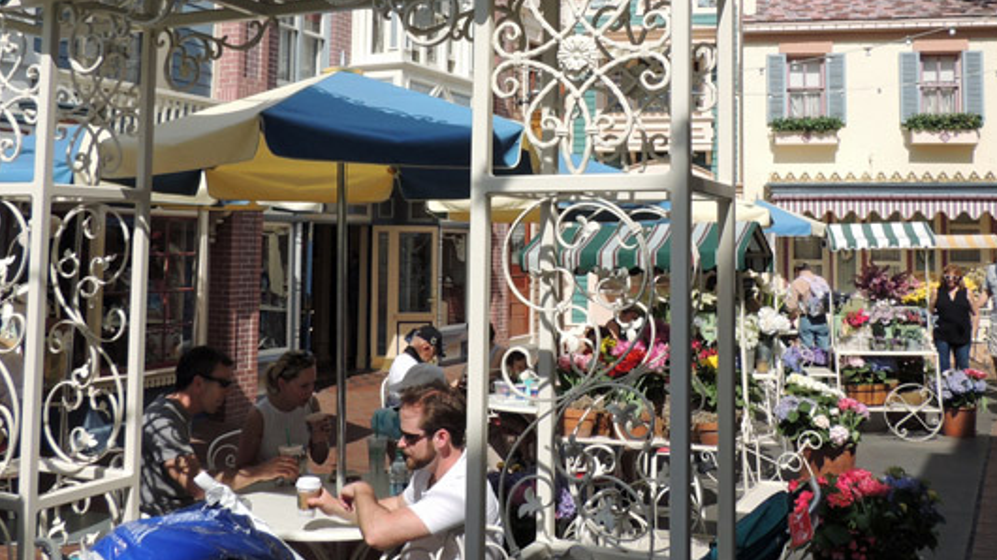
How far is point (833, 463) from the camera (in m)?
7.07
